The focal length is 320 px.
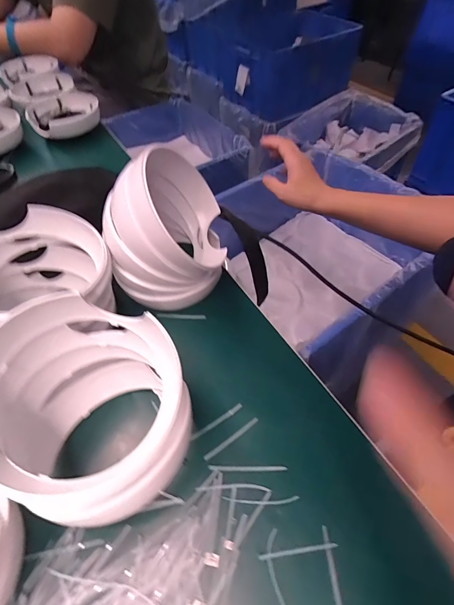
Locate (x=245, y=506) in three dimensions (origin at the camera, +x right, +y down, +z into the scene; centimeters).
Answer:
(1.3, 14.3, 22.5)

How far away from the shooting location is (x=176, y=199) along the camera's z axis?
34.3 cm

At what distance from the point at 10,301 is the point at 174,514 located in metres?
0.257

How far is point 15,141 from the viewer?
530 mm

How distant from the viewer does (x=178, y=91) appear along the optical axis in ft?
7.518

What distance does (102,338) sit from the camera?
24.9cm

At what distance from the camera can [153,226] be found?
248 mm

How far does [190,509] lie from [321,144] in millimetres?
1691

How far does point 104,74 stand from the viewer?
104.3 cm

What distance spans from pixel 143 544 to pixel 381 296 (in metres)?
0.476

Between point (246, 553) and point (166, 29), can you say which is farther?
point (166, 29)

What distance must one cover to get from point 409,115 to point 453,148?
76.5 cm

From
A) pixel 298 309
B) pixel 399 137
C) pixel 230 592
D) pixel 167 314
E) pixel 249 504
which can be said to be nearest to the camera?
pixel 230 592

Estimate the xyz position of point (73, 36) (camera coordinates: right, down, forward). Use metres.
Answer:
(-0.396, -0.688, 0.831)

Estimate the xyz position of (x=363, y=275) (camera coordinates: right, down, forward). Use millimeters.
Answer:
(330, -66, 779)

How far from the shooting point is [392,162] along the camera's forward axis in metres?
1.500

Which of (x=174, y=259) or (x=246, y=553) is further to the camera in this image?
(x=174, y=259)

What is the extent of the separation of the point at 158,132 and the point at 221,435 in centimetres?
107.8

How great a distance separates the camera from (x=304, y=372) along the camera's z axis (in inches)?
11.18

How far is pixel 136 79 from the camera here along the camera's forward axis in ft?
3.508

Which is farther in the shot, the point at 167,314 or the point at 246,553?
the point at 167,314

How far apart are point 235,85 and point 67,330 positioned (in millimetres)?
1768

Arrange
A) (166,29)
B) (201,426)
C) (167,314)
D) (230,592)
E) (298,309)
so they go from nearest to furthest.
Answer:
(230,592), (201,426), (167,314), (298,309), (166,29)
